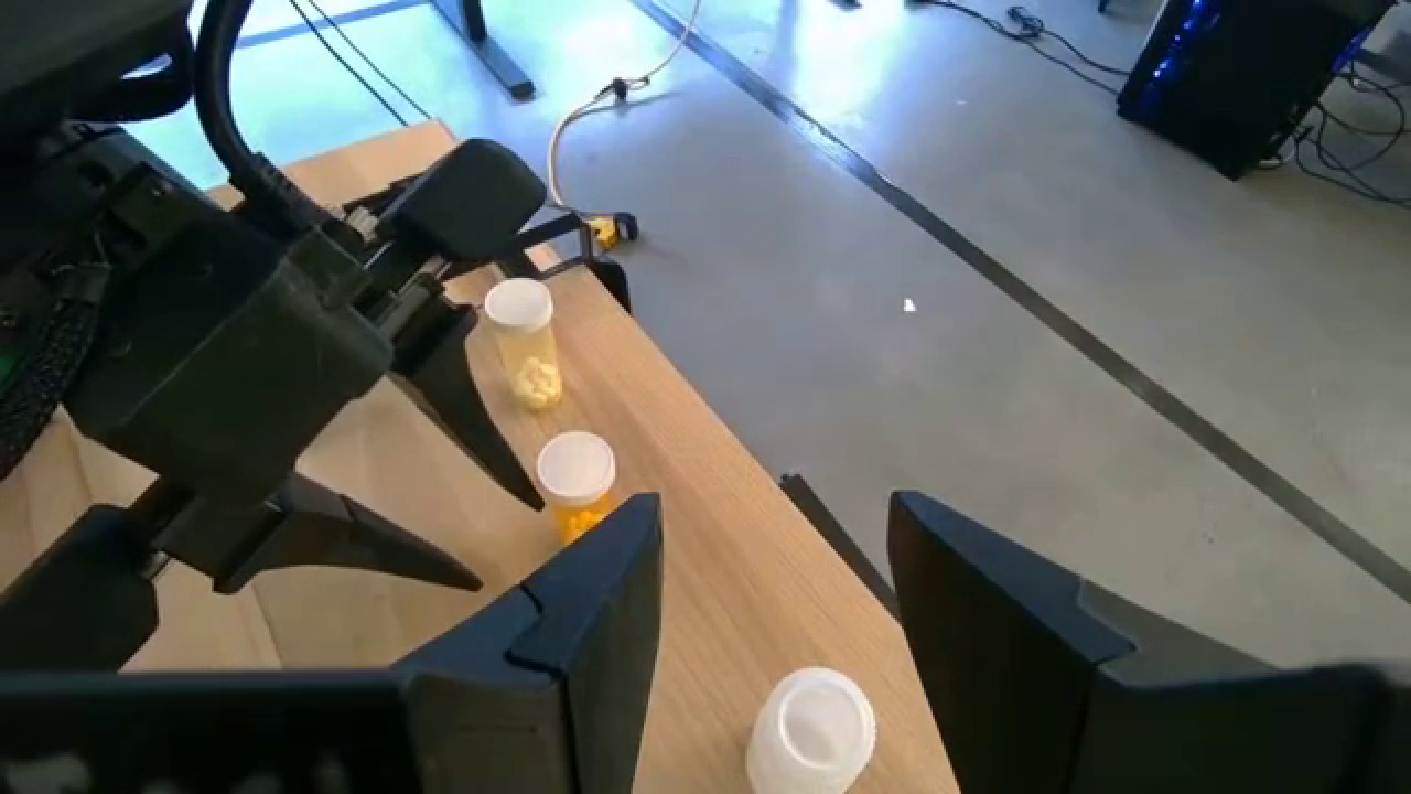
> The capless yellow bottle seen at [523, 342] — how wide is it in reality?
2.3 cm
> Measure the straight-line distance from the white bottle seen at [814, 728] to the capless yellow bottle seen at [523, 342].
(a) 18.5 cm
(b) 31.6 cm
a
> Which is at less depth: the capless yellow bottle seen at [523, 342] or the white bottle seen at [814, 728]?
(a) the white bottle
(b) the capless yellow bottle
a
